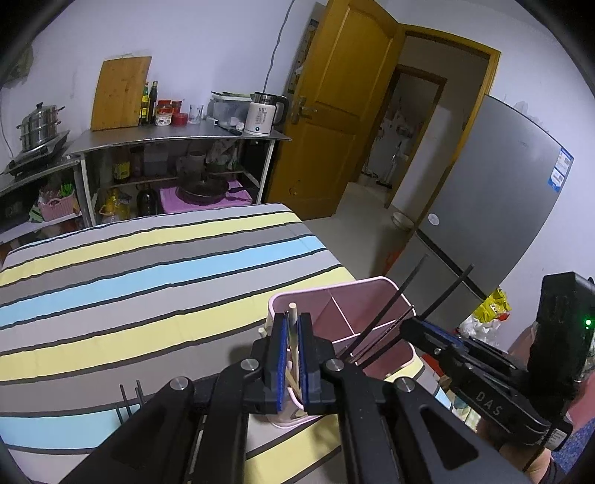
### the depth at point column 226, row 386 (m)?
0.07 m

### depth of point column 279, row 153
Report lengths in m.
1.33 m

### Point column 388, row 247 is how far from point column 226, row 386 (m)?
2.21 m

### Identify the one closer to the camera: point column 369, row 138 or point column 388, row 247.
Point column 388, row 247

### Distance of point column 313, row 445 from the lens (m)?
0.20 m

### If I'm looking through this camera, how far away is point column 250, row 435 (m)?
0.20 m

